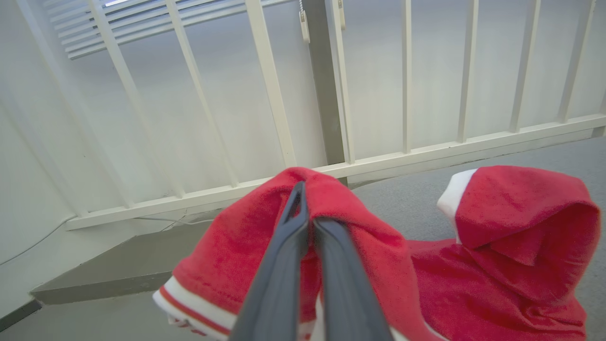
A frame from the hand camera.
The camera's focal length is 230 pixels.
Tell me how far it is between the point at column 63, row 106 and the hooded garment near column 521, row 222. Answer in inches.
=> 45.9 inches.
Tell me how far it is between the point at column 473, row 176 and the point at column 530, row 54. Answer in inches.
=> 29.7 inches.
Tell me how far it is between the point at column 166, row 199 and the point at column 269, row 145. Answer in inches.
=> 17.3 inches.
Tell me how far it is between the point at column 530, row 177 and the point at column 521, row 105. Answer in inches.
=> 29.9 inches.
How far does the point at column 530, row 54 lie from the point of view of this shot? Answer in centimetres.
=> 64.4 centimetres.
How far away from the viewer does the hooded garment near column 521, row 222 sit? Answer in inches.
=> 6.7 inches.
